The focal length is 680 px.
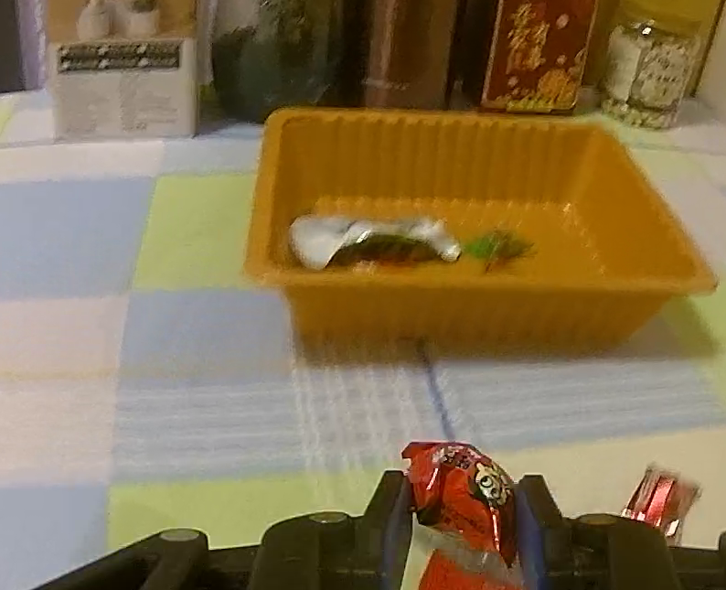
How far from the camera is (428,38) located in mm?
603

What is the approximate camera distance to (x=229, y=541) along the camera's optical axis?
0.963 feet

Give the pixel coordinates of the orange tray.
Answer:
[485,301]

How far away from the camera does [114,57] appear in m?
0.529

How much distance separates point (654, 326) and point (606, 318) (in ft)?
0.209

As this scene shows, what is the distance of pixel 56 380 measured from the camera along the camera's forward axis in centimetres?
35.8

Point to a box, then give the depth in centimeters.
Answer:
[129,28], 51.6 centimeters

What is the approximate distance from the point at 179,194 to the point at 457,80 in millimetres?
337

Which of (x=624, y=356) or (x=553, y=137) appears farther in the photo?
(x=553, y=137)

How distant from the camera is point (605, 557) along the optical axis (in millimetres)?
90

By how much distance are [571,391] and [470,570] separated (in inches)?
5.76

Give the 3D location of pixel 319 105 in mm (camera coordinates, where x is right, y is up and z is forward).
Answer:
(-44, 177, 624)

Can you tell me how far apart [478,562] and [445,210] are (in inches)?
12.06

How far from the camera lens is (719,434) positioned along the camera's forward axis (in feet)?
1.175

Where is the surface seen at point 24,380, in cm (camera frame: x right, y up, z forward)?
(-19.7, -4.6, 35.6)

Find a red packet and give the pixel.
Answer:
[472, 549]

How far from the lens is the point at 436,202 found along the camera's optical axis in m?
0.532

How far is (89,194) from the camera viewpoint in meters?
0.506

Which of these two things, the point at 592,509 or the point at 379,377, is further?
the point at 379,377

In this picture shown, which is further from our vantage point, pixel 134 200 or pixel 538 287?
pixel 134 200
